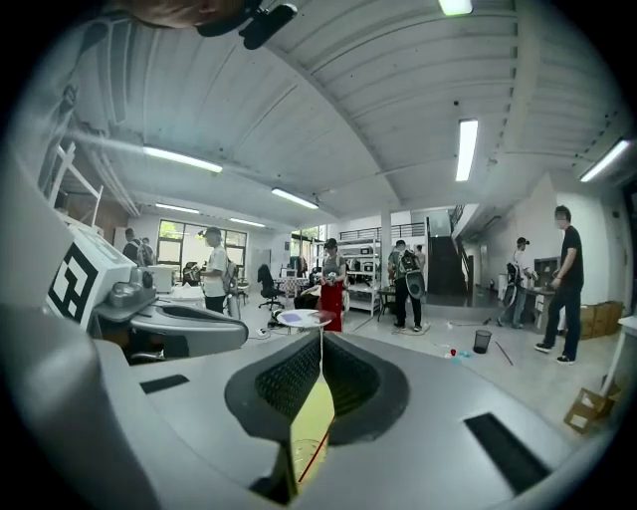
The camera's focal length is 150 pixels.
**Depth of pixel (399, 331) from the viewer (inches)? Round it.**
97 in

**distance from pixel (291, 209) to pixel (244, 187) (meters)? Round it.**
1.62 m

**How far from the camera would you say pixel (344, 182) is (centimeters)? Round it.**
305 cm

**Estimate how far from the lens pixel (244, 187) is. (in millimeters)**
3122 mm

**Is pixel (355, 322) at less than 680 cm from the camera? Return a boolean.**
True

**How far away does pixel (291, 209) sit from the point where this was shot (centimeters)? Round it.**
447 cm

